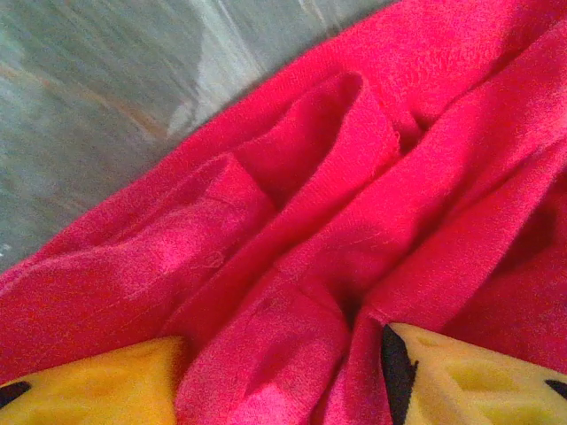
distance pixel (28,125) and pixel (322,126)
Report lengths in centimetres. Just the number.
6
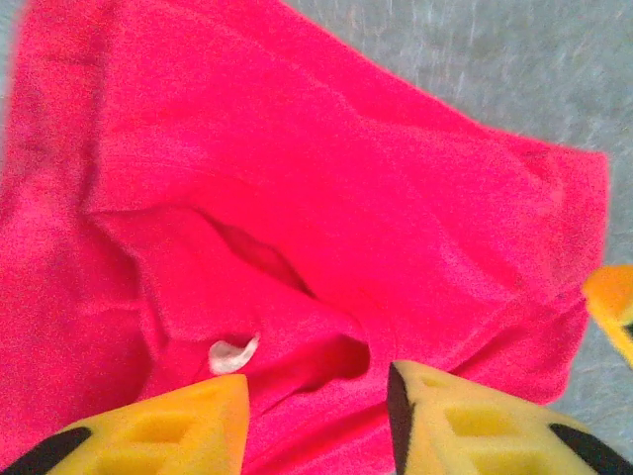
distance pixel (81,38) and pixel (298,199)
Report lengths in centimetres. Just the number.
10
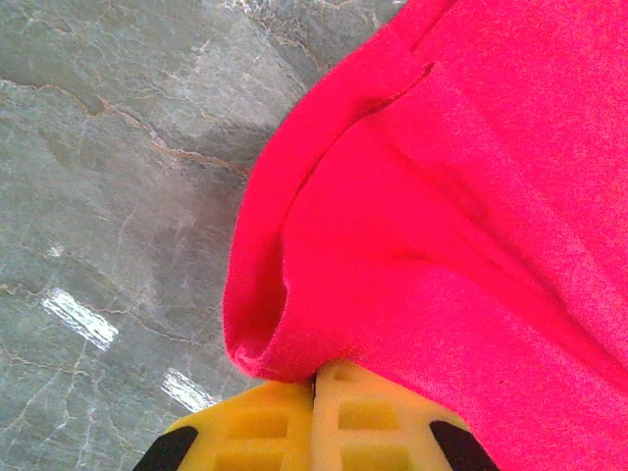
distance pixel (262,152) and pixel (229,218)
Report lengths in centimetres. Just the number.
2
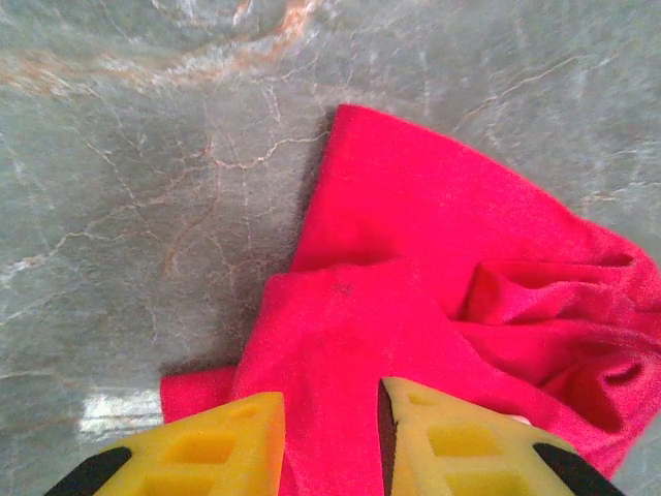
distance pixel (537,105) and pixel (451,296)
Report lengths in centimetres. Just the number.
9
